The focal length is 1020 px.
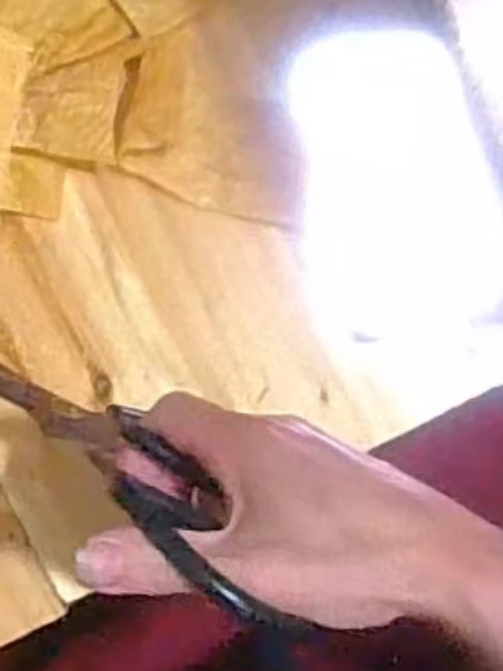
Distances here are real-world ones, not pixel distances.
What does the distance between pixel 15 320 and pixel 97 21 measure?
0.562 ft

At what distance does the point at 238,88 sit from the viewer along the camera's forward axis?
2.028ft

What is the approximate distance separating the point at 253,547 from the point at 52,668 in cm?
25.9

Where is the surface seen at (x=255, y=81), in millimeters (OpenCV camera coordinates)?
(2, -144, 619)

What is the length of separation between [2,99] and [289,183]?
0.963 feet

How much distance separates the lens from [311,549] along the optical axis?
0.361m

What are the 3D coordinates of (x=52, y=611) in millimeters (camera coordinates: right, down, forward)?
(-119, 165, 591)

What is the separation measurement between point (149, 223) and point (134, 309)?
5.0 cm

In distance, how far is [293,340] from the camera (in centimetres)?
60.8

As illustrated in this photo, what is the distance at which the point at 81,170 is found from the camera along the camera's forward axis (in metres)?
0.609

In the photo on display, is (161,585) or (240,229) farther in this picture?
(240,229)

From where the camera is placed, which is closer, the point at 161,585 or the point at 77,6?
the point at 161,585

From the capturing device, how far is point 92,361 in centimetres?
60.8

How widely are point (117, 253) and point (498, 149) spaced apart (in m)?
0.224

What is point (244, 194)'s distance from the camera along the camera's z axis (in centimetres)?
61.2

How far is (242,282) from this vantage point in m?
0.609

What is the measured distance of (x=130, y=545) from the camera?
357 mm

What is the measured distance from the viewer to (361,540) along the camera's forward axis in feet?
1.196

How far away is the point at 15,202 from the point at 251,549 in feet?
1.043

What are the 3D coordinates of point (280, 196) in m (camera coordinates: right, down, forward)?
(0.017, -0.079, 0.617)
